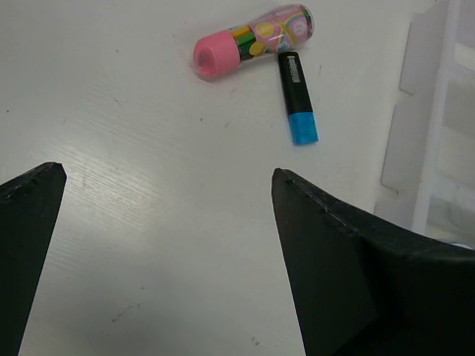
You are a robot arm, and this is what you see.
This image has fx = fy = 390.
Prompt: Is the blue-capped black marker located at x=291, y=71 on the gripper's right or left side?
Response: Confirmed: right.

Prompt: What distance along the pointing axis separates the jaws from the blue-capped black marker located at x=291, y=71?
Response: That'd be 23.9 cm.

